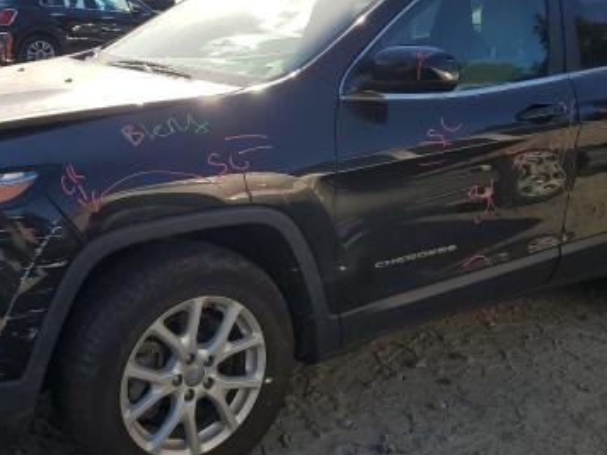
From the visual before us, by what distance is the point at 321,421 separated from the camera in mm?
3436

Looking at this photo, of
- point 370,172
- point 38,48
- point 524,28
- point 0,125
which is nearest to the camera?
point 0,125

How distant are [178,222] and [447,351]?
5.84 feet

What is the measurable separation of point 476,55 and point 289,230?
117 centimetres

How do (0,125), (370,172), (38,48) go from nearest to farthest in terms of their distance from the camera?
1. (0,125)
2. (370,172)
3. (38,48)

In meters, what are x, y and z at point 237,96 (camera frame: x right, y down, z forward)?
(-0.22, -0.43, 2.93)

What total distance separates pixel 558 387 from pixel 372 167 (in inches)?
54.4

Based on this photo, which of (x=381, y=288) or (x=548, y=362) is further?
(x=548, y=362)

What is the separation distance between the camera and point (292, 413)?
11.4 ft

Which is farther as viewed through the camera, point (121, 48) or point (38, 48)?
point (38, 48)

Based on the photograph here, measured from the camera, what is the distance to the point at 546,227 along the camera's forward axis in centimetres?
368

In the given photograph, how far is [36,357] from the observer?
2.60 metres

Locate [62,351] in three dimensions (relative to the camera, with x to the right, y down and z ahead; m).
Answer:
(-0.72, 0.37, 2.68)

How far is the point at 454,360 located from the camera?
3.99 metres

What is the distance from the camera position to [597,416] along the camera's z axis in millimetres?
3553

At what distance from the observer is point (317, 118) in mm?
3005

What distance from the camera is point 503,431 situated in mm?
3417

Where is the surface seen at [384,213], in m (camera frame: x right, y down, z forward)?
(0.28, -0.05, 3.15)

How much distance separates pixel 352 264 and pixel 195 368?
66cm

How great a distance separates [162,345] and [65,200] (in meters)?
0.58

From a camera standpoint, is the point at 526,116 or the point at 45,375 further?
the point at 526,116

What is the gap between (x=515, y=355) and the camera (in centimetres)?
408

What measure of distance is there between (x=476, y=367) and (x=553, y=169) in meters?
0.93
